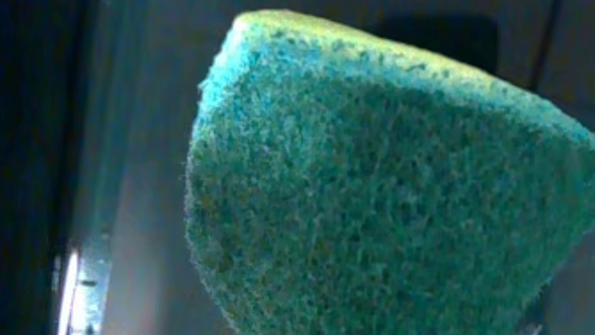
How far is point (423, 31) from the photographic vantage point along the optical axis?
104mm

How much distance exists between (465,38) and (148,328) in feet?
0.279

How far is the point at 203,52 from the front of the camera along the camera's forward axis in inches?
4.38

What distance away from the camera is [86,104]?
0.116m

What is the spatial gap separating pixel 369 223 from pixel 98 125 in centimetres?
6.7

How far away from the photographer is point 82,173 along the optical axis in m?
0.118

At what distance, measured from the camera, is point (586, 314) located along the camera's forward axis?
106 millimetres

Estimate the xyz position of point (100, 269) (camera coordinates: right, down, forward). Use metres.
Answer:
(-0.039, 0.021, 0.122)

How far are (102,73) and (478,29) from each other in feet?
0.228

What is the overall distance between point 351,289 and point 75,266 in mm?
72

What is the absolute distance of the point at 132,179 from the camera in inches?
4.63

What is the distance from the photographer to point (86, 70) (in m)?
0.115

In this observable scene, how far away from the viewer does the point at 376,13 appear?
10.5 centimetres

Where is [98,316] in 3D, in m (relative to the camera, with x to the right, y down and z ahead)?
(-0.040, 0.031, 0.124)

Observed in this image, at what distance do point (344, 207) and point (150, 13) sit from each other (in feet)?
0.202

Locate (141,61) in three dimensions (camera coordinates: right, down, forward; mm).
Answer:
(-28, -19, 114)

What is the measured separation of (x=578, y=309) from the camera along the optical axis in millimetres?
106

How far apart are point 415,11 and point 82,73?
2.44 inches
